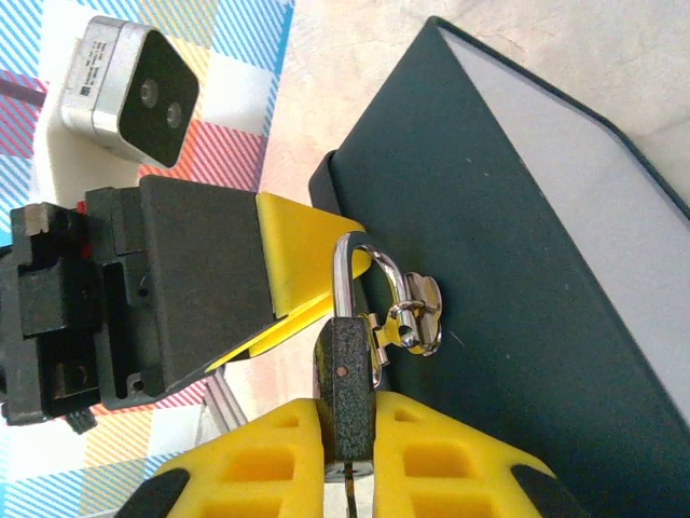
the spot at pixel column 415, row 391–the box at column 506, row 281 distance: 0.039 metres.
the small blackish padlock depth: 0.081 metres.
viewer distance to the silvery hasp: 0.107 metres.
